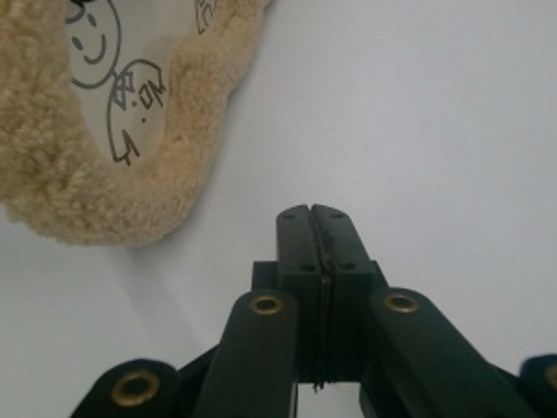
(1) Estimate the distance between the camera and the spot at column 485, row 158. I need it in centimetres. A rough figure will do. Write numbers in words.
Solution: Twenty-three centimetres.
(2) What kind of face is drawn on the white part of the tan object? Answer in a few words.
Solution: A simple smiling cartoon face
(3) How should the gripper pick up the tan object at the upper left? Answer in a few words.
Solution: Pinch its soft edge gently
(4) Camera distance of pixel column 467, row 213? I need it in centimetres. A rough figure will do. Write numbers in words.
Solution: Twenty-one centimetres.
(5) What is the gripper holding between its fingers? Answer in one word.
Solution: Nothing
